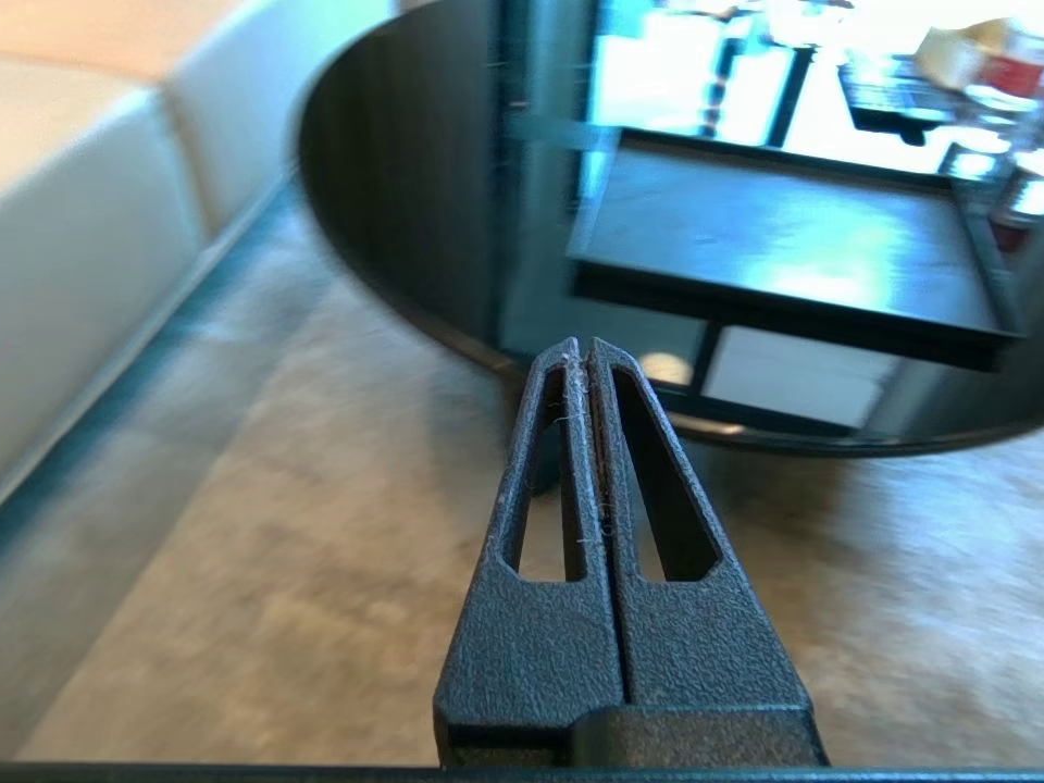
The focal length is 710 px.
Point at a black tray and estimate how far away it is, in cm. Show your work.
Position in the image: (833, 251)
Opposite edges: (583, 206), (1011, 282)
Apparent size = √((1011 − 583)² + (282 − 206)²) = 435 px
Real size ≈ 37.8 cm
Distance = focal length × real size ÷ apparent size = 710 × 37.8 ÷ 435 = 61.7 cm
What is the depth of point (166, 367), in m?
1.129
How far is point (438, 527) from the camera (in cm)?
93.8
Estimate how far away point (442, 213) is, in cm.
65.7
